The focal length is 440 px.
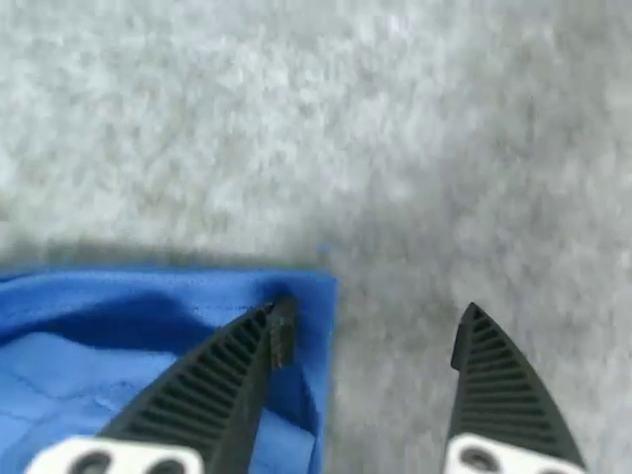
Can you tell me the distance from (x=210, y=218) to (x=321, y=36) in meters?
0.053

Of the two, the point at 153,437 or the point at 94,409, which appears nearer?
the point at 153,437

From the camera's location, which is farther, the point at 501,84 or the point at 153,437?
the point at 501,84

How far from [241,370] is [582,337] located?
3.90 inches

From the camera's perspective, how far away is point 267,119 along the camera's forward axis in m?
0.111

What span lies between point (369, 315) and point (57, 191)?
86 mm

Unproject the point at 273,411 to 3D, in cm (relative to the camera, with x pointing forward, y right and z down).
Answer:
(12.2, -1.5, 4.8)

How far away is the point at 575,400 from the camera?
0.135m

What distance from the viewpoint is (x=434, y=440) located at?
0.133m

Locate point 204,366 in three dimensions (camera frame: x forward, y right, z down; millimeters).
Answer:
(99, -27, 29)

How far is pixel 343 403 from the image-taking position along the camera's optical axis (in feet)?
0.422

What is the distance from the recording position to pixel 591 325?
13.0 cm

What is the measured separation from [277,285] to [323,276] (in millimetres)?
12

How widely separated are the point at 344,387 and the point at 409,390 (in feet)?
0.063

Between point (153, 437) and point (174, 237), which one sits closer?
point (153, 437)

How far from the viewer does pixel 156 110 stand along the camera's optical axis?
0.108 m

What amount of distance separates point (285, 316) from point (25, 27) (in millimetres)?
91

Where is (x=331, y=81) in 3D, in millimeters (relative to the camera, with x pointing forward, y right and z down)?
(110, 1, -39)

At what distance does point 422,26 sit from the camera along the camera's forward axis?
0.109 meters

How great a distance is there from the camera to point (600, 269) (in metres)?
0.127

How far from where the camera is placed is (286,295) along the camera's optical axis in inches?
4.60
